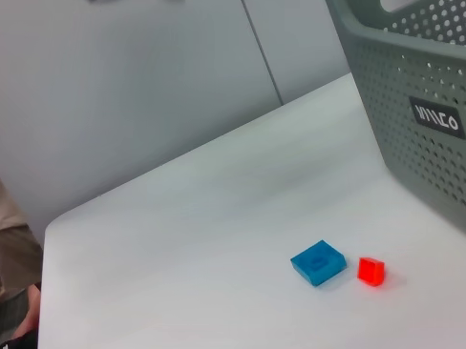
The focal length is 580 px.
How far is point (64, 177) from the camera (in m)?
0.79
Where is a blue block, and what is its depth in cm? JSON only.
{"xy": [320, 262], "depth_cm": 45.1}
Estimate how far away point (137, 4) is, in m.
0.77
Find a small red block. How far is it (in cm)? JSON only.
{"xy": [370, 272], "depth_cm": 41.9}
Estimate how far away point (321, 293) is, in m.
0.44
